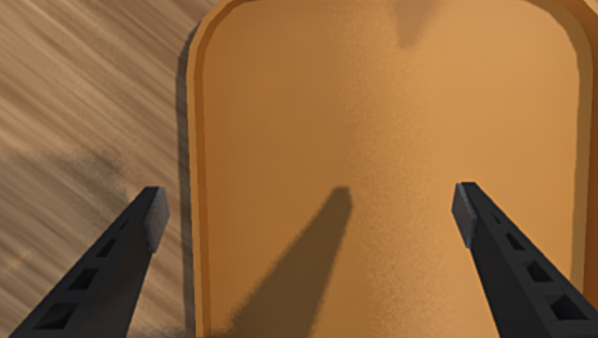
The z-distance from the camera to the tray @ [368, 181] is eight inches.
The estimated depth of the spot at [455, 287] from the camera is nine inches.
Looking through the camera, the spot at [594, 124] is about eight inches away.
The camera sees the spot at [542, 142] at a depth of eight inches.
